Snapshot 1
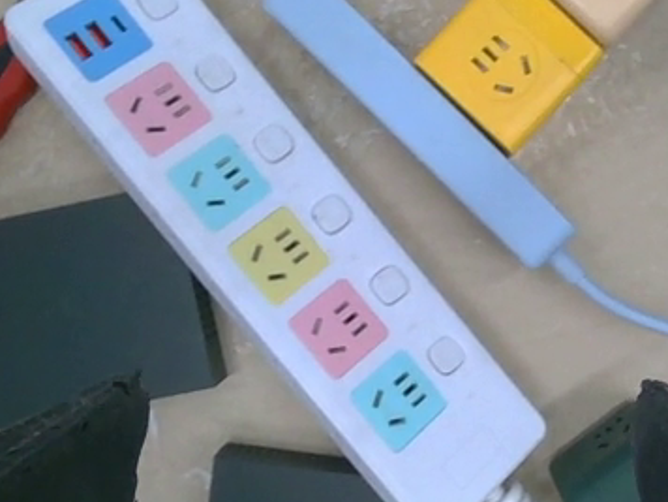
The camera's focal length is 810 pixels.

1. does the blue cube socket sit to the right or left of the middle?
left
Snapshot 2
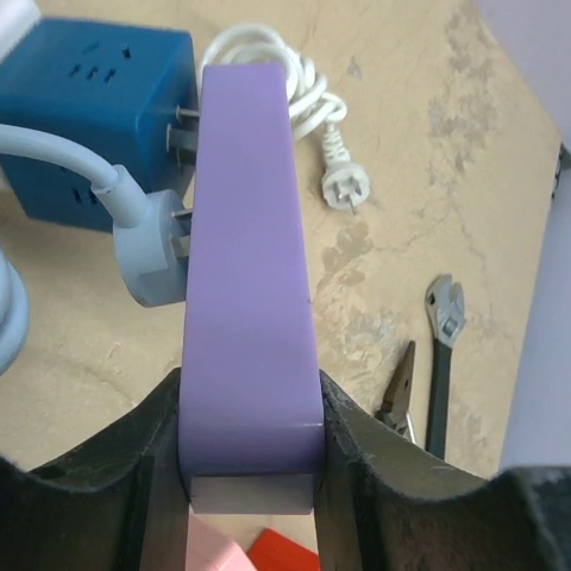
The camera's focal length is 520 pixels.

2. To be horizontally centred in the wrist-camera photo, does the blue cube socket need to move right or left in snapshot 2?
right
